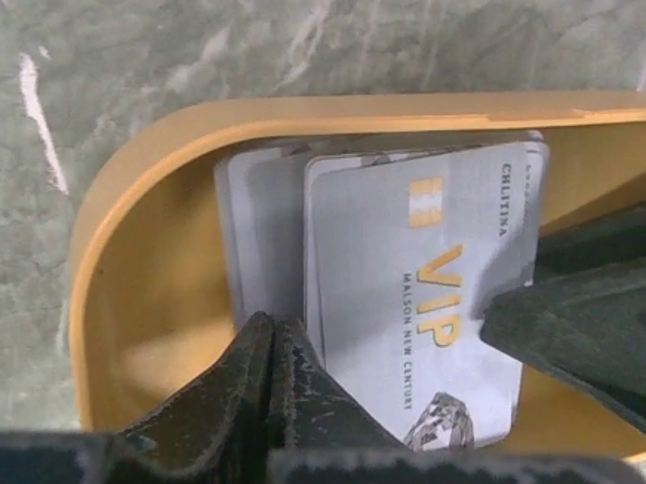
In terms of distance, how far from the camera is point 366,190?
0.142 meters

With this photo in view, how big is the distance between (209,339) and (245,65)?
0.072 meters

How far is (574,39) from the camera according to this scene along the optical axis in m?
0.183

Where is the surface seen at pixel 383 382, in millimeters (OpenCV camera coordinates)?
(15, 35, 161)

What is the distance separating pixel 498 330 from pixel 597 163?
0.066 meters

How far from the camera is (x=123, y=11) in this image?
136 millimetres

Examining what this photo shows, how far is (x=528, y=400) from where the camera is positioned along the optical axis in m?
0.199

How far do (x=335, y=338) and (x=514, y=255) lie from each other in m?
0.051

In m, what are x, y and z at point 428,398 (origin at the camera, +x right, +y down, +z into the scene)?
(0.028, 0.041, 0.167)

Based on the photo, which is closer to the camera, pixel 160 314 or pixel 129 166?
pixel 129 166

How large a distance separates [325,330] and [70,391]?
6.7 cm

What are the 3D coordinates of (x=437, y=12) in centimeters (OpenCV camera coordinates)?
(2.9, -5.8, 16.4)

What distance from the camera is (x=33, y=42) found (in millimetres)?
132

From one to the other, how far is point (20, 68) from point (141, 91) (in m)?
0.025

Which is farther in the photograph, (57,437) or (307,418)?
(307,418)

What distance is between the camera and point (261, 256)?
0.476 feet

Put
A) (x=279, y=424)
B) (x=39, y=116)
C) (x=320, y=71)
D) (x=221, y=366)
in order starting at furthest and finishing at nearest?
(x=320, y=71), (x=39, y=116), (x=221, y=366), (x=279, y=424)

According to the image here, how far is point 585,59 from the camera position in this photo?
0.186 m

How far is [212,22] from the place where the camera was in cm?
14.4

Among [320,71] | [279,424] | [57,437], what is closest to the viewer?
[57,437]

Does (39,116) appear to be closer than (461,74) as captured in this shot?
Yes

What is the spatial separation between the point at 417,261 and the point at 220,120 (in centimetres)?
6.0

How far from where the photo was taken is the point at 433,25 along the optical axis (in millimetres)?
165
